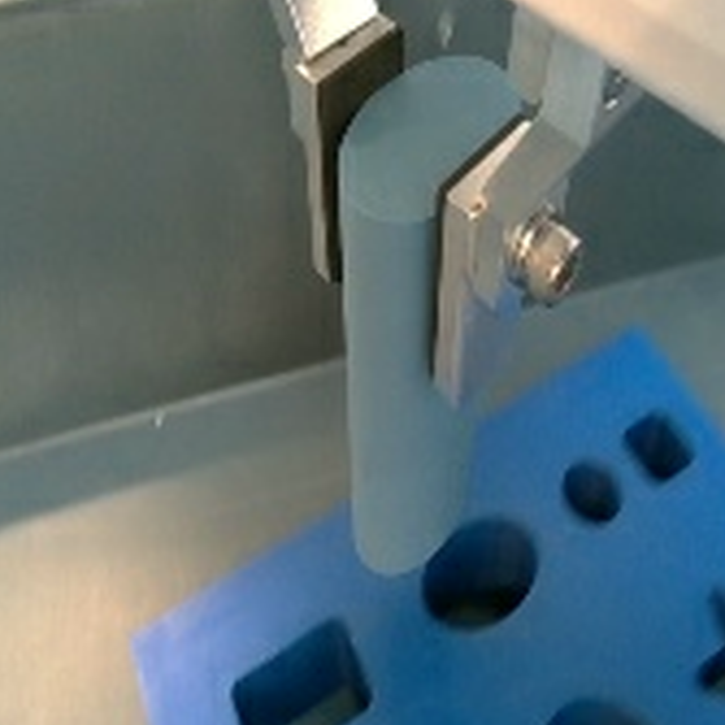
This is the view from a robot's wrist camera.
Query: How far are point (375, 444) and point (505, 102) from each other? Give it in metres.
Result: 0.066 m.
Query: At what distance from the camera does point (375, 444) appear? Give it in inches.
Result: 6.4 in.
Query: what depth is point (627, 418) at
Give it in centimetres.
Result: 27.1 cm.
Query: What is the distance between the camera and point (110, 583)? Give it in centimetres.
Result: 30.2 cm.
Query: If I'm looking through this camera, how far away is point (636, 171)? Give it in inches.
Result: 13.8 in.
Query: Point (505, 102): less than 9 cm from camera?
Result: No.
